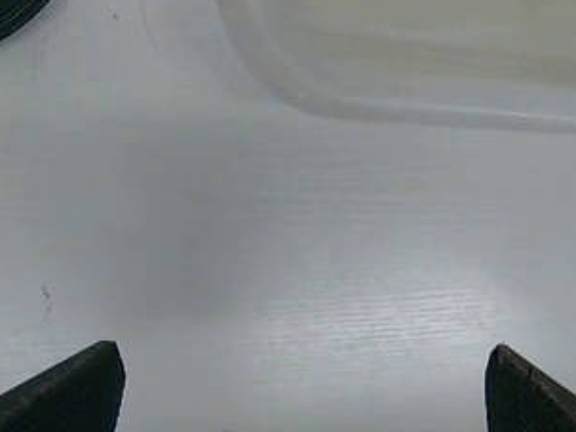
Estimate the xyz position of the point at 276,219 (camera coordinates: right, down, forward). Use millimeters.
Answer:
(-5, 2, 375)

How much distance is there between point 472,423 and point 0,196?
301mm

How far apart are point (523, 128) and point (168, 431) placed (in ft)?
0.76

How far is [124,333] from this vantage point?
0.36 metres

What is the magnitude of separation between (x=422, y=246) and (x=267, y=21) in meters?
0.22

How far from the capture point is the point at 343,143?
37.9 cm

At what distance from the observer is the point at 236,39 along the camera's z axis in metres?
0.23

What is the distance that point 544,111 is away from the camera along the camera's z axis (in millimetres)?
270

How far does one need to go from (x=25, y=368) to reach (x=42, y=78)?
131 mm

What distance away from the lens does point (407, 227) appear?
40.3 centimetres

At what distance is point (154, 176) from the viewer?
0.35 meters

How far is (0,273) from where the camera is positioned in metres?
0.33

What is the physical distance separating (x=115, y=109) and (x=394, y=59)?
138 mm

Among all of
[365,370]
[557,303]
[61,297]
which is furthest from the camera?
[557,303]

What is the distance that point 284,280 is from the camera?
0.38m

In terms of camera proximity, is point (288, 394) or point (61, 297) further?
point (288, 394)

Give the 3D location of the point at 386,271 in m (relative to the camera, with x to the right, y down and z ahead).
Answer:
(0.054, 0.030, 0.405)

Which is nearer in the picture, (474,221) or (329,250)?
(329,250)

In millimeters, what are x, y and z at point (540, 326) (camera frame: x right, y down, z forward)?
(158, 69, 454)

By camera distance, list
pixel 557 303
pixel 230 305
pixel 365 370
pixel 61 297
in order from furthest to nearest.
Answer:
pixel 557 303, pixel 365 370, pixel 230 305, pixel 61 297

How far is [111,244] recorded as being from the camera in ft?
1.14

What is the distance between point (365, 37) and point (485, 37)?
6.9 cm

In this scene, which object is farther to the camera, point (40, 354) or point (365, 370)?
point (365, 370)
